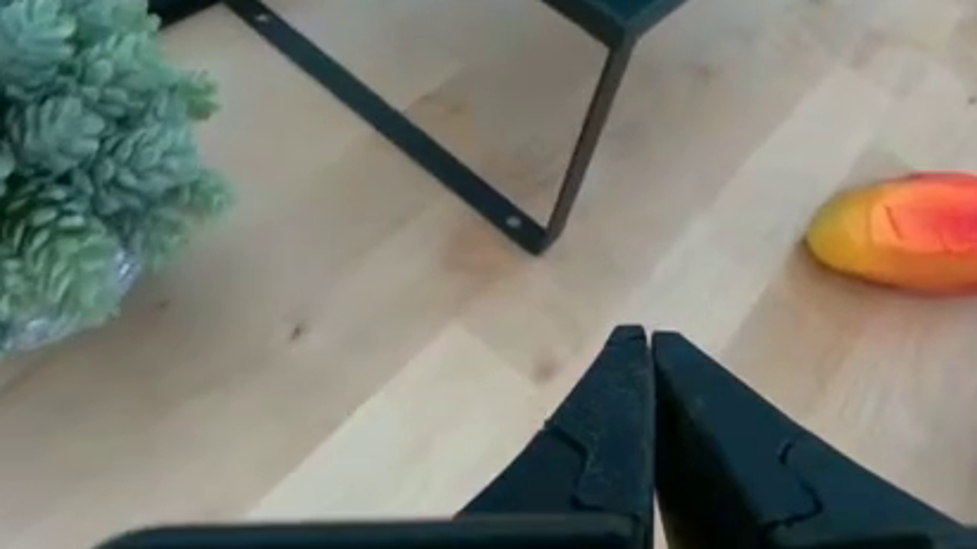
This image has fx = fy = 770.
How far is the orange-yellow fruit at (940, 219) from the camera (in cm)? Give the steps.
Real size ≈ 5.5 cm
Edges: (940, 174), (940, 293)
Apparent size = 293 - 174 = 119 px
Distance from the camera = focal length · real size / apparent size = 770 · 5.5 / 119 = 35.6 cm
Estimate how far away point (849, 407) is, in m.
0.333
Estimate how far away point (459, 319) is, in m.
0.314
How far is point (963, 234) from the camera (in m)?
0.340
